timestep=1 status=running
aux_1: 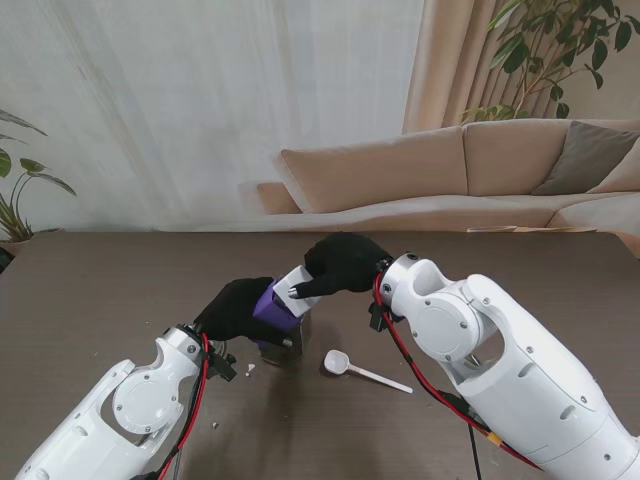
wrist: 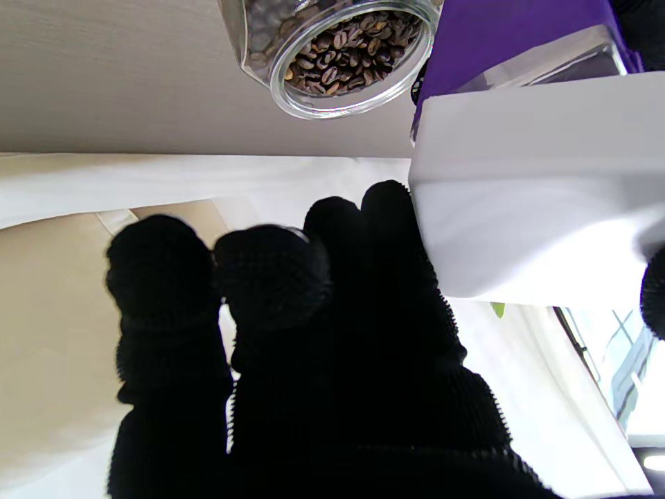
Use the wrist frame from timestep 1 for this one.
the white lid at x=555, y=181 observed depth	8.5 centimetres
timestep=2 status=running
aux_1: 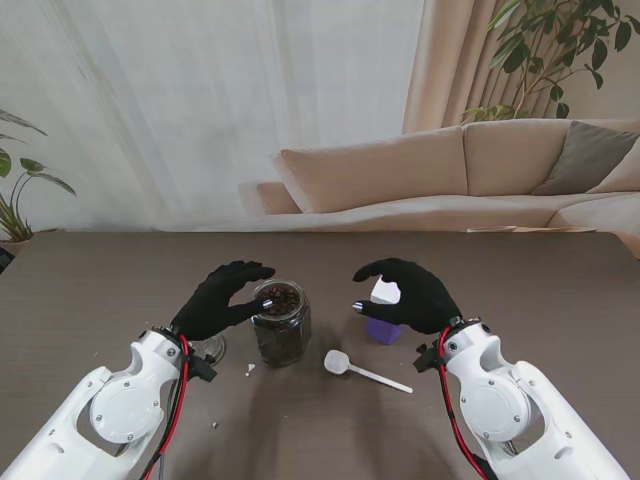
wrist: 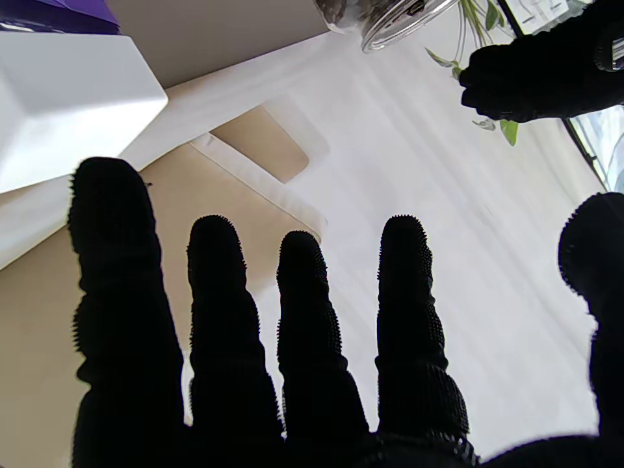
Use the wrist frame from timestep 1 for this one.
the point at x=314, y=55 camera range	19.0 centimetres
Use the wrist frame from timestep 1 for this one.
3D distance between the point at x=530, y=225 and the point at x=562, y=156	1.8 centimetres
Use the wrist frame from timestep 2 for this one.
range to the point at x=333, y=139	55.8 centimetres
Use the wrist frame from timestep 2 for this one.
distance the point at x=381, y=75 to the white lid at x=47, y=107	61.2 centimetres
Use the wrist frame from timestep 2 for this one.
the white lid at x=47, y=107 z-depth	10.9 centimetres
